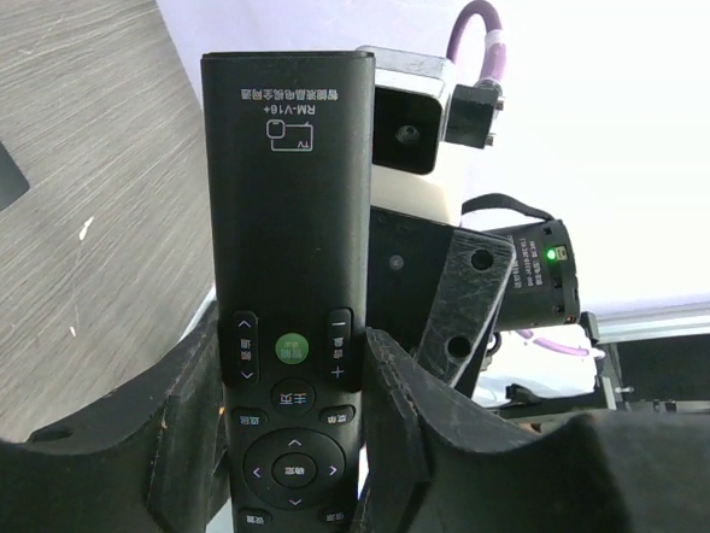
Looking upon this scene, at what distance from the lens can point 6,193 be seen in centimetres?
33.8

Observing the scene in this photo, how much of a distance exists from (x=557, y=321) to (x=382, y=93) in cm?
15.3

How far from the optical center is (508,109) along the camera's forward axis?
0.645m

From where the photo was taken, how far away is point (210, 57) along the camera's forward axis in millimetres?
112

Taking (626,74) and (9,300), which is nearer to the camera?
(9,300)

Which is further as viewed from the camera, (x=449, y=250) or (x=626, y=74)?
(x=626, y=74)

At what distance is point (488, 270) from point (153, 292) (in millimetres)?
391

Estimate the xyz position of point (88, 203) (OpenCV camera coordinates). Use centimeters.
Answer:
(-23.1, -5.5, 42.9)

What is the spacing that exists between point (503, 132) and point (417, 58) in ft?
1.622

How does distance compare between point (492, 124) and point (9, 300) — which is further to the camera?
point (9, 300)

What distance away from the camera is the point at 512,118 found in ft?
2.138

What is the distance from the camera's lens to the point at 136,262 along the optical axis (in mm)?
477

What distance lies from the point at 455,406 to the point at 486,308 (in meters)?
0.106

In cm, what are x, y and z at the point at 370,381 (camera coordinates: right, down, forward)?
(0.3, 2.2, 9.9)

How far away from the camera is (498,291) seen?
18.9 centimetres

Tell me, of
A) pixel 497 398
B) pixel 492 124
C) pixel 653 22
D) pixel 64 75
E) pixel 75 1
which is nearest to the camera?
pixel 492 124

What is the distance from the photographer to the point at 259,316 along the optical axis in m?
0.130

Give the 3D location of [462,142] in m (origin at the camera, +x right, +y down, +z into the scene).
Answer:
(0.041, -0.048, 0.208)

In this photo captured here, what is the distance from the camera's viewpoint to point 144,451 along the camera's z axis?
0.065 meters

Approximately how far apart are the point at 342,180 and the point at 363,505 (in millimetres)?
92

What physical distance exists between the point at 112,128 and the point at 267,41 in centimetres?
23.6

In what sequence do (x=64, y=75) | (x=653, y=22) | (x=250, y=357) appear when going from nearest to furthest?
(x=250, y=357) < (x=64, y=75) < (x=653, y=22)

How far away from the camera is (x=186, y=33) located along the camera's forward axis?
617 mm
